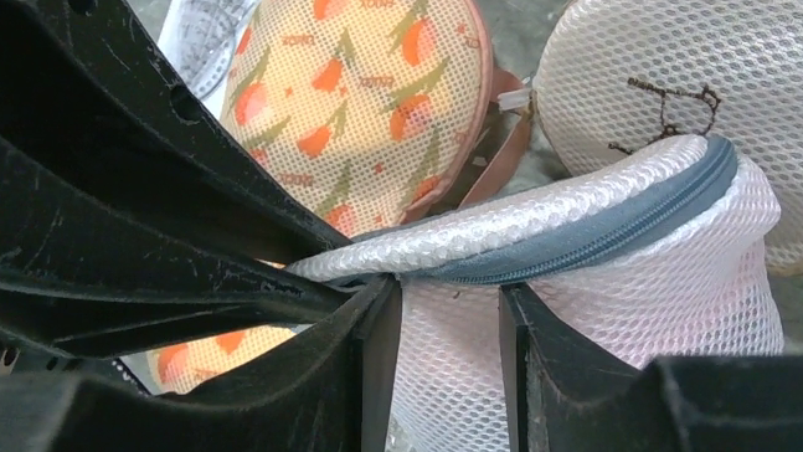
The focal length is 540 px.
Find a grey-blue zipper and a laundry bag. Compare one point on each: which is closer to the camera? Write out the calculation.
Grey-blue zipper: pixel (644, 217), depth ≈ 12.7 cm
Laundry bag: pixel (744, 36), depth ≈ 19.4 cm
Compare the depths: 12.7 < 19.4
Closer: grey-blue zipper
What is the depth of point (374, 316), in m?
0.116
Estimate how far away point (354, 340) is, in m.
0.099
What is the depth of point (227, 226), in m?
0.144
